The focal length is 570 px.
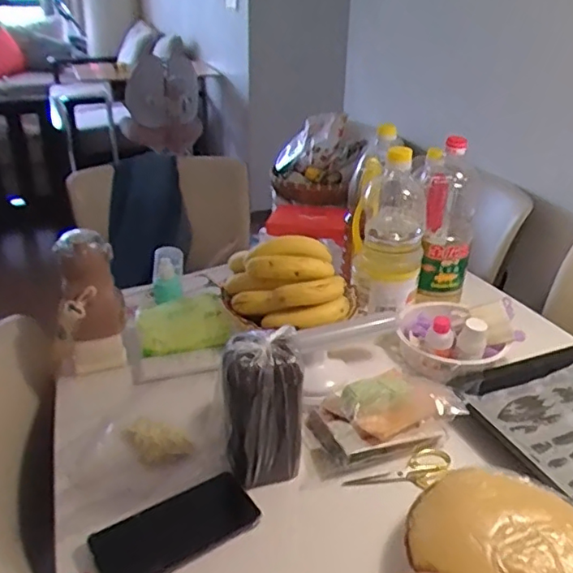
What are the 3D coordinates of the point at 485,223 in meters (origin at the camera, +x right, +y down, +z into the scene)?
(0.422, -0.133, 1.200)

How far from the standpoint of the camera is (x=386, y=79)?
1756 millimetres

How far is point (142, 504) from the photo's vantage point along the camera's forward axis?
1.989ft

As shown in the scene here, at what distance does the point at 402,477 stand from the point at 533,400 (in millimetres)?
235

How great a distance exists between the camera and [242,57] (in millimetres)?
2375

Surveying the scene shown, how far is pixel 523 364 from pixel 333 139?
100.4cm

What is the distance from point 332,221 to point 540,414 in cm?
82.8

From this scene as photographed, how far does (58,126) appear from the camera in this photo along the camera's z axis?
182.8 cm

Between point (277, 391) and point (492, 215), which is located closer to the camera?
point (277, 391)

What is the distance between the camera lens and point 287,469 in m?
0.631

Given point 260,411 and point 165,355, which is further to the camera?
point 165,355

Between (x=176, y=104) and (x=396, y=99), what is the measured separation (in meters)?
0.959

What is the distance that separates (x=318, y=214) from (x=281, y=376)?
0.964 m

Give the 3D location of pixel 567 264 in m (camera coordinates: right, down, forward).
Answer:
(0.525, -0.042, 1.058)

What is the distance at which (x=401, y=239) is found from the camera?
80.3 centimetres

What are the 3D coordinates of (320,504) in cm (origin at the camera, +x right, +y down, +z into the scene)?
(3.8, 24.2, 62.9)

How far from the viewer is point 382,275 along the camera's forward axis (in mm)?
858

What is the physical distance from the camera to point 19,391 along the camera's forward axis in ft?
2.548

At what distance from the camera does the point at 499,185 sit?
1.149 m

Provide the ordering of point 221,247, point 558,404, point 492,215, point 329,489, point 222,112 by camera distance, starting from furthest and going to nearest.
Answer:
point 222,112, point 221,247, point 492,215, point 558,404, point 329,489

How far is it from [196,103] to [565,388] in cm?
199.3

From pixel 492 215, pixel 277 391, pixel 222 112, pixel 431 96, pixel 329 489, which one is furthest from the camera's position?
pixel 222 112

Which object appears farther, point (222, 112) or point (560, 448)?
point (222, 112)
